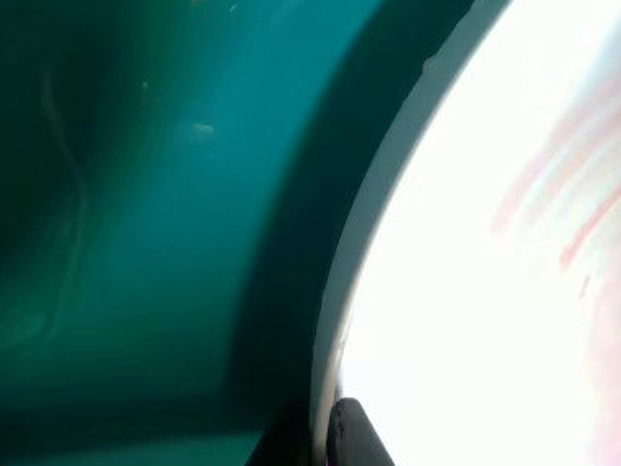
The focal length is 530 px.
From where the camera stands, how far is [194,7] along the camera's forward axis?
67 mm

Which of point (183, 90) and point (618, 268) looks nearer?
point (183, 90)

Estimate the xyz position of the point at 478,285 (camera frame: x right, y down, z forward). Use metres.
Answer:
(0.030, 0.009, 0.094)

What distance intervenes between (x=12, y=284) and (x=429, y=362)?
0.068m

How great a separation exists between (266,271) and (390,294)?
0.068 ft

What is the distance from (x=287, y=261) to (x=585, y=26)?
60mm

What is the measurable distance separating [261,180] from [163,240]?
0.054 ft

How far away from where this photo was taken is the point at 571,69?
84 millimetres

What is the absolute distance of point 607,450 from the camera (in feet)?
0.434

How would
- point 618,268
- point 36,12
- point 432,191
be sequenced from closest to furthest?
point 36,12 < point 432,191 < point 618,268

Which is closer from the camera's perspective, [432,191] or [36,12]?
[36,12]

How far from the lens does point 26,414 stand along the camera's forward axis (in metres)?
0.079

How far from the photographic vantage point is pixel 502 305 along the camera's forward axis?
9.8 centimetres

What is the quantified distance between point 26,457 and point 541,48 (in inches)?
4.00

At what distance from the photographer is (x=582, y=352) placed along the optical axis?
114mm

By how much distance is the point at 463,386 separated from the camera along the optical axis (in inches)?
4.03

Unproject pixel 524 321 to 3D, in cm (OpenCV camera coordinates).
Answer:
(4.2, 1.7, 10.3)

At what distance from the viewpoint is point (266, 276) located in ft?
0.274

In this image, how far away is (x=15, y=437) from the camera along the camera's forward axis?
0.080m

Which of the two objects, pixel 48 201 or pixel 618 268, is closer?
pixel 48 201

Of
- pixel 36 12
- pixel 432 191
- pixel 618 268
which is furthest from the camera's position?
pixel 618 268

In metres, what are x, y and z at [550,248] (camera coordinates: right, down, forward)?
(0.045, 0.003, 0.098)
